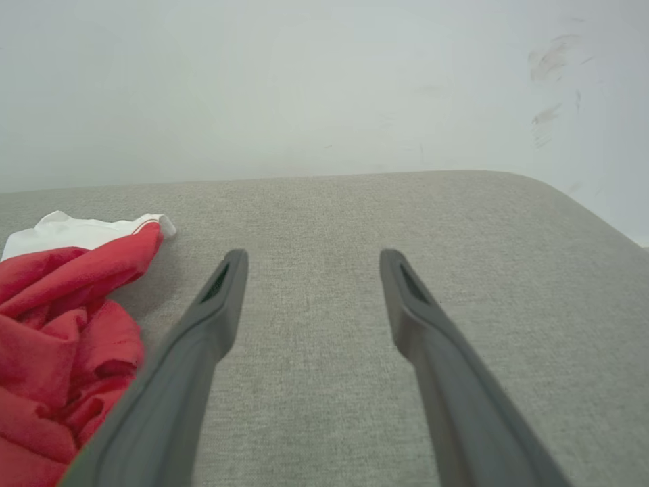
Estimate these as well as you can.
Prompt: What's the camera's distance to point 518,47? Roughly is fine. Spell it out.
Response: Fifty centimetres

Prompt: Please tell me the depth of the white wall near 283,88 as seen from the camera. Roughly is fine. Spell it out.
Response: Fifty centimetres

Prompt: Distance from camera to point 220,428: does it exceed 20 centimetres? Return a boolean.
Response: False

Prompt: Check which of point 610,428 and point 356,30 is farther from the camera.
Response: Point 356,30

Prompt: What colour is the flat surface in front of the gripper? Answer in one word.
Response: Grey

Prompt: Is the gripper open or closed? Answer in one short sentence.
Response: The gripper is open.

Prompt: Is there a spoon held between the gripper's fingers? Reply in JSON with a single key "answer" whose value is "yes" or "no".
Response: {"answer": "no"}

